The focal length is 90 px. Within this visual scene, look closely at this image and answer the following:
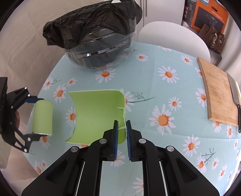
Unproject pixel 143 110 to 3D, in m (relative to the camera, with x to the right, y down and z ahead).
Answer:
(0.052, 0.022, 0.202)

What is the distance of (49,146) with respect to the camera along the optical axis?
18.3cm

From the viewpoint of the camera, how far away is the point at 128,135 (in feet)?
0.29

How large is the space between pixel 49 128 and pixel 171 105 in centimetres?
28.3

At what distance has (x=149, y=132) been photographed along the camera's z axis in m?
0.18

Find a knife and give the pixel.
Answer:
(234, 92)

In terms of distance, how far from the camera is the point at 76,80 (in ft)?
0.86

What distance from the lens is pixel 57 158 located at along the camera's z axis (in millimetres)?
168

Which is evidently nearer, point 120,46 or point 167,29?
point 120,46

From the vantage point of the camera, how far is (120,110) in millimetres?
129

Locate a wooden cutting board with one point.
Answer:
[218, 95]

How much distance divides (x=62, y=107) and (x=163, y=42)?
498mm

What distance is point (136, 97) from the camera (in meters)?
0.22

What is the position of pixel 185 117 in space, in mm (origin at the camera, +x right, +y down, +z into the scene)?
(156, 40, 181)

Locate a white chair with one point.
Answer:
(173, 35)

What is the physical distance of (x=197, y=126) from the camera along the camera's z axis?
16.5 centimetres

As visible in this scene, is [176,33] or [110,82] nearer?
[110,82]

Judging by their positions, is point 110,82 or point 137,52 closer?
point 110,82

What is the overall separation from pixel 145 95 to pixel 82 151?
0.18 metres

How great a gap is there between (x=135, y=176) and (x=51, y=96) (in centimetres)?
33.5
